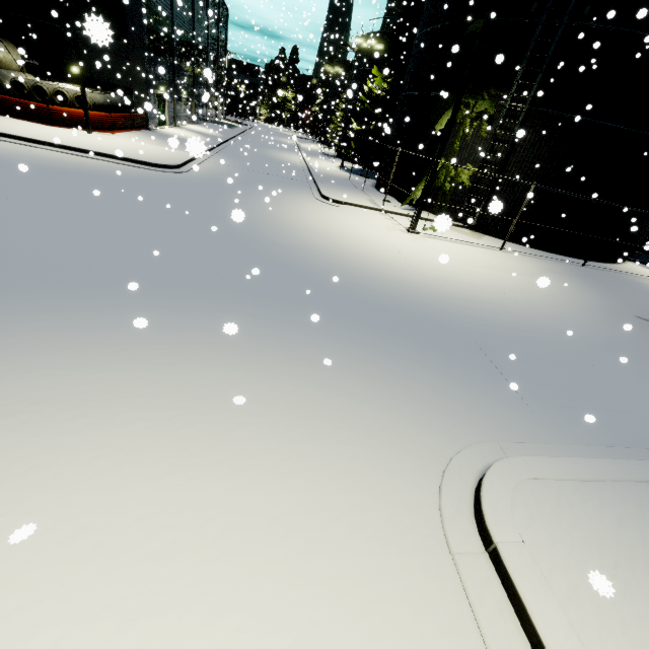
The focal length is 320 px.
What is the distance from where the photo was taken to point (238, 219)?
12.7 ft

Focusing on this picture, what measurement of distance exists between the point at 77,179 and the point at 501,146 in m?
19.0

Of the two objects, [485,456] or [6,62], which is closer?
[485,456]

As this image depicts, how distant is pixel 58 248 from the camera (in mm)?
7133

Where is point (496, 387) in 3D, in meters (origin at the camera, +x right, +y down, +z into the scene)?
(3.27, 1.21, 6.18)

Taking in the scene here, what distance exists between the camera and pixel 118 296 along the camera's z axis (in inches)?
240

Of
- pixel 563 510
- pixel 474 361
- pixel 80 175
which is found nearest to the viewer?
pixel 563 510

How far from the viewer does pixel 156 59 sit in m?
26.0

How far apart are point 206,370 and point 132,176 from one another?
41.1 feet

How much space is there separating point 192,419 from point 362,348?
3.37 metres

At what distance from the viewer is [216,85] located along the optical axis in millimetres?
49812

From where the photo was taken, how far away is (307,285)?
8242 millimetres

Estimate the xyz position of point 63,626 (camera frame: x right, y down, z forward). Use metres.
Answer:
(-1.94, 2.24, 2.41)

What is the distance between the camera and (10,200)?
882 cm

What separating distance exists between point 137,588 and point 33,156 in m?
16.8

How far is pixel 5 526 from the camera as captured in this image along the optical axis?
283 cm

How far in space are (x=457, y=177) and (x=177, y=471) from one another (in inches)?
779

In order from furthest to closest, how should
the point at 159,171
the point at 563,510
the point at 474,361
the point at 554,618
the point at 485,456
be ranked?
the point at 159,171 > the point at 474,361 > the point at 485,456 > the point at 563,510 > the point at 554,618

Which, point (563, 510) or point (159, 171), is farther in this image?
point (159, 171)

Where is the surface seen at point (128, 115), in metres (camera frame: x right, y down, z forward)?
(-13.38, -14.28, 22.12)

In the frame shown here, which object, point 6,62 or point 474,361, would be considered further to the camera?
point 6,62

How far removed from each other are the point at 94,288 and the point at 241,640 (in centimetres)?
607

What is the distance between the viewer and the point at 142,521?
308cm
